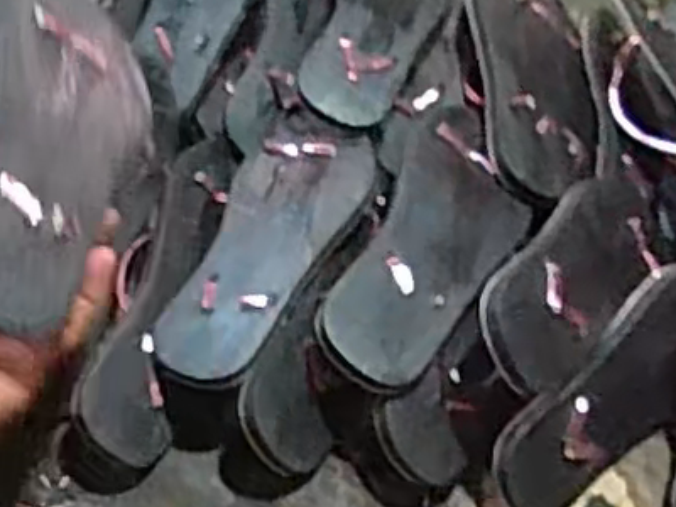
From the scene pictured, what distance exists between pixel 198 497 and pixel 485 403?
0.627 ft

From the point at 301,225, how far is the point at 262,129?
0.108 meters

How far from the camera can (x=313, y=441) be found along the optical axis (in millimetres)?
671

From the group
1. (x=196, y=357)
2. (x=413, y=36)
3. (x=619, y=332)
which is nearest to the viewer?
(x=196, y=357)

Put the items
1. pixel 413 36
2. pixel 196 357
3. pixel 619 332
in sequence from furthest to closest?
1. pixel 413 36
2. pixel 619 332
3. pixel 196 357

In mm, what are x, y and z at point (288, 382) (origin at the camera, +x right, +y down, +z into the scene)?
(-32, 80, 662)

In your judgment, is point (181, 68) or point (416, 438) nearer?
point (416, 438)

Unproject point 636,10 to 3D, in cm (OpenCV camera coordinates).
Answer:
(23.1, -19.2, 86.9)

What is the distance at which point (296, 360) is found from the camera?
2.195ft

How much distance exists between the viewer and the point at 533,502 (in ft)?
2.239

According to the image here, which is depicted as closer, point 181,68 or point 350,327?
point 350,327

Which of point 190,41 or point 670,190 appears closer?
point 190,41

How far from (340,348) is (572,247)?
0.168 meters

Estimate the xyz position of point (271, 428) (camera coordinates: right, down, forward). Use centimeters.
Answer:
(-4.1, 10.6, 64.2)

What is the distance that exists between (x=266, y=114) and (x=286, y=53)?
6.1 cm

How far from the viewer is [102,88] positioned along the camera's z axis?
0.536 m

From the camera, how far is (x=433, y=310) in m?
0.684

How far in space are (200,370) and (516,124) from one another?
305 millimetres

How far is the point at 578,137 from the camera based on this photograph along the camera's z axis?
872 mm

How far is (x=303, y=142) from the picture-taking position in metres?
0.771

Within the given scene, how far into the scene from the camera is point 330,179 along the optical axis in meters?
0.745

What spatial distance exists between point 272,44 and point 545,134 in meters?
0.216

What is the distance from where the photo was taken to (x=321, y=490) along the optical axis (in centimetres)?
66.6
